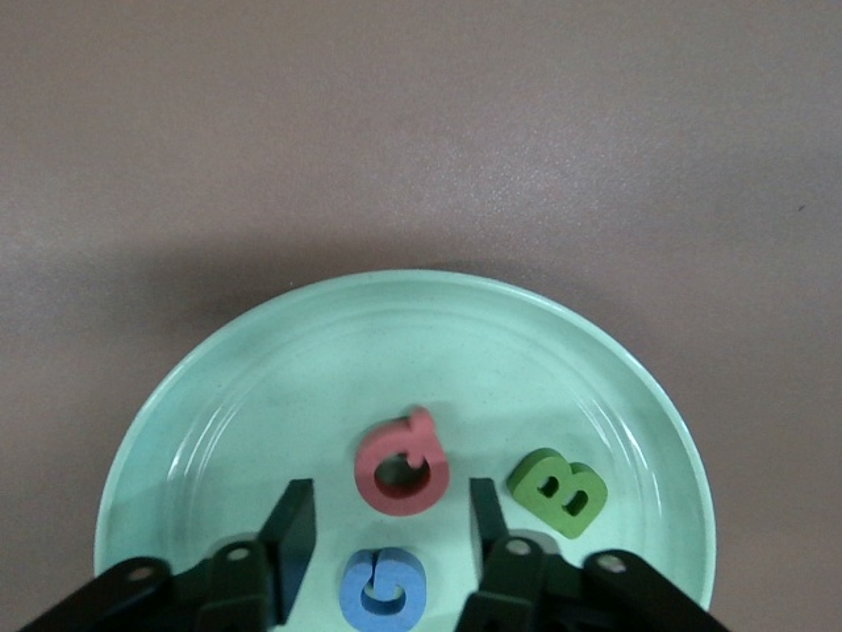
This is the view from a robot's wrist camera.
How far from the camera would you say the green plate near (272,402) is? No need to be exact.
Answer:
17 cm.
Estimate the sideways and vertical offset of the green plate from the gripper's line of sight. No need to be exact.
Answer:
Needs 4 cm to the left and 3 cm up to point at the green plate.
